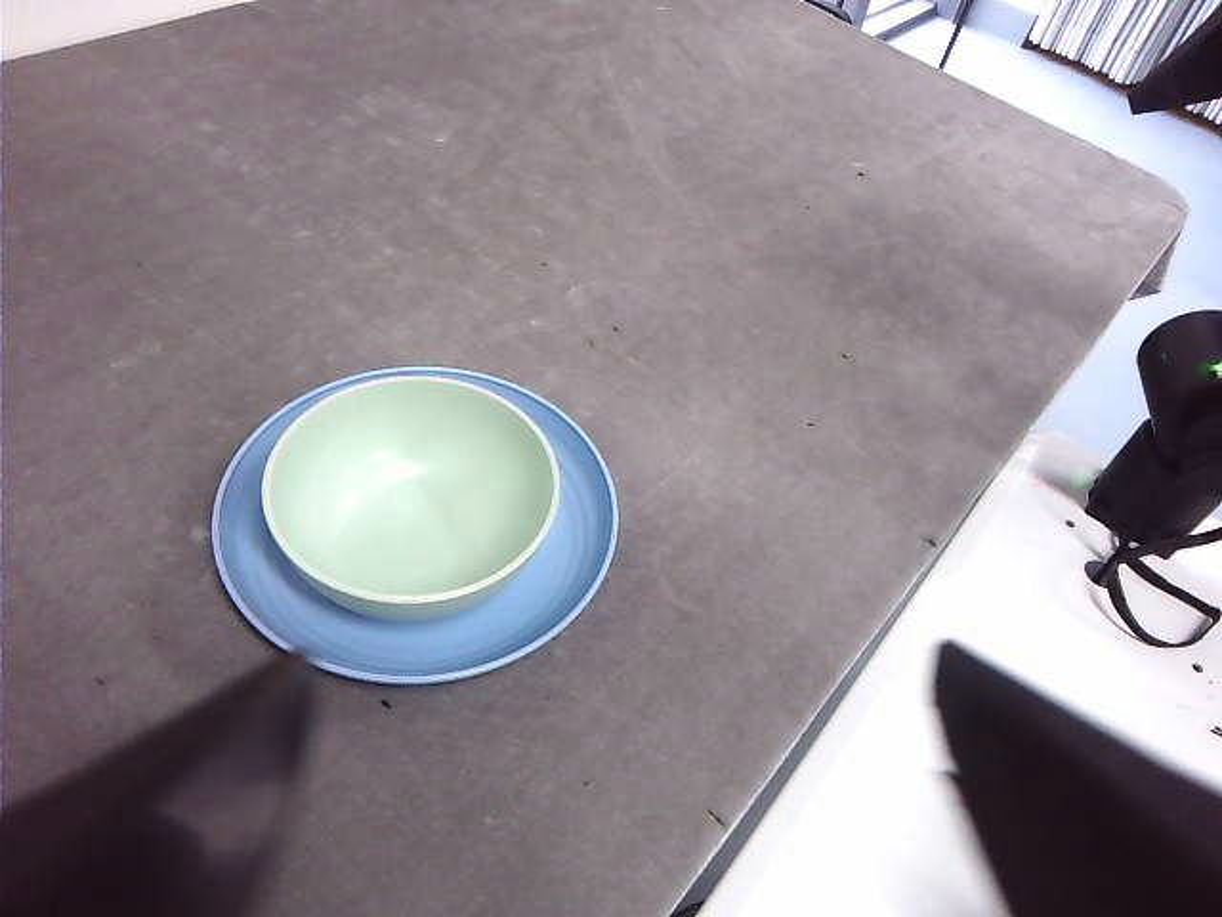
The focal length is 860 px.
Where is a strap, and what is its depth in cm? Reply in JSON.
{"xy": [1127, 553], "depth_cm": 51.8}
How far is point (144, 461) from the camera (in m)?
0.468
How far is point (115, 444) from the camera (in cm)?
47.2
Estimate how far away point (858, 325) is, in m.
0.646
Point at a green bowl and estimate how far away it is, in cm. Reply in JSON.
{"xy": [413, 491], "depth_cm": 47.6}
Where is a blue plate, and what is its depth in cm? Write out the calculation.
Position in the image: (573, 554)
Endpoints: (210, 526), (617, 526)
Apparent size = 617 - 210 = 407 px
Physical size ≈ 20.8 cm
Distance from the camera = focal length · physical size / apparent size = 860 · 20.8 / 407 = 44.0 cm
